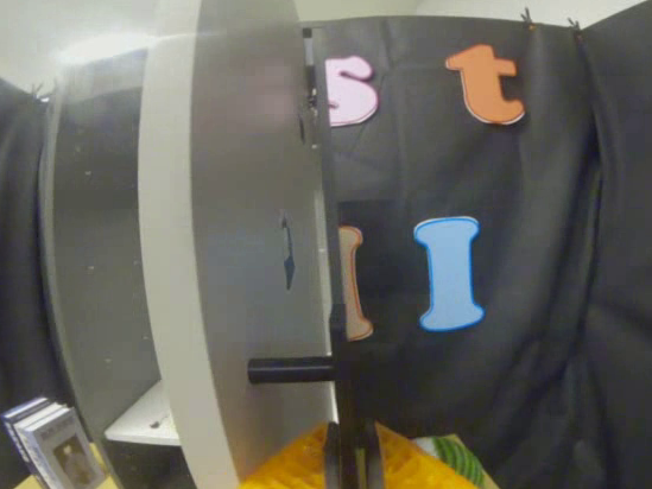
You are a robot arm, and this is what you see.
**Pixel (422,255) is it farther from camera than the white shelf at (150,418)?**
yes

**depth from camera for pixel (612,29)**
731 mm

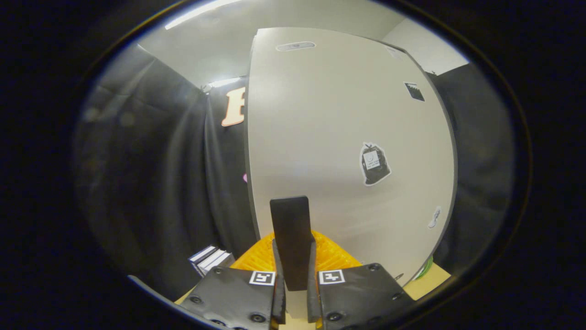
**Pixel (242,92) is it farther from camera than the black bag-shaped sticker at (374,163)?**
yes

**depth from camera for pixel (349,213)**
170 mm

